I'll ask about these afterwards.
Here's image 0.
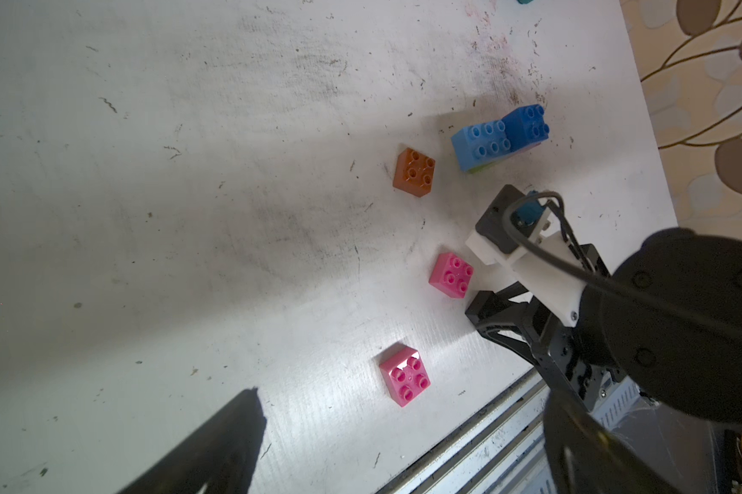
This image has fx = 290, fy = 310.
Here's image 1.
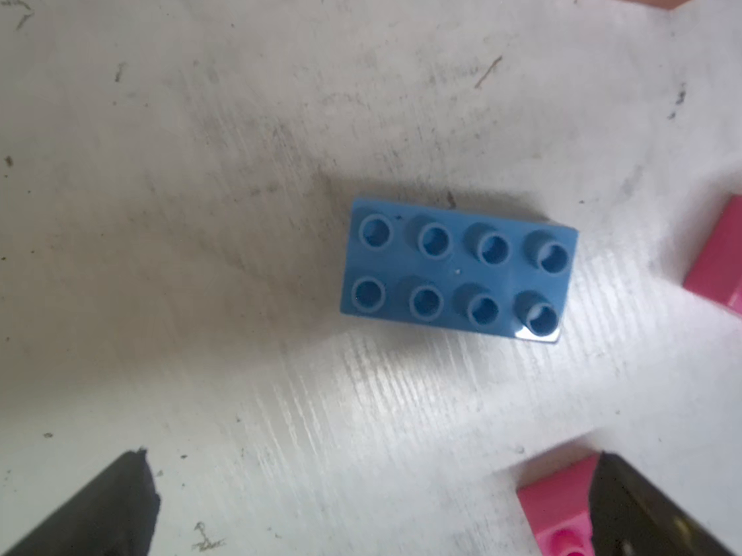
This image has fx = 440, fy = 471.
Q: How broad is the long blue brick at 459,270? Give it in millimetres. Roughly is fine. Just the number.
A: 31
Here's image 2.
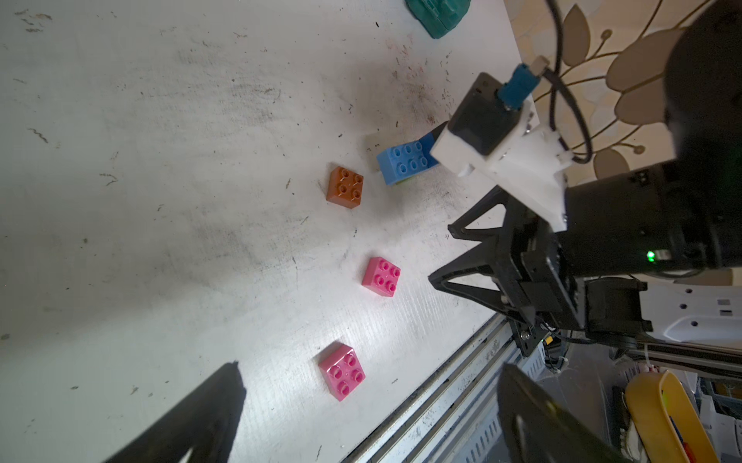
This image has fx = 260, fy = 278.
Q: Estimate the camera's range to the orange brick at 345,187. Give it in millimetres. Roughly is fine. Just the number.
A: 264
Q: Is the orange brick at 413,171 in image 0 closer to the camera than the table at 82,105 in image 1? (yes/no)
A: no
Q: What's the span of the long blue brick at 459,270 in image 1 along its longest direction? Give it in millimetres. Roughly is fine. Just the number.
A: 63
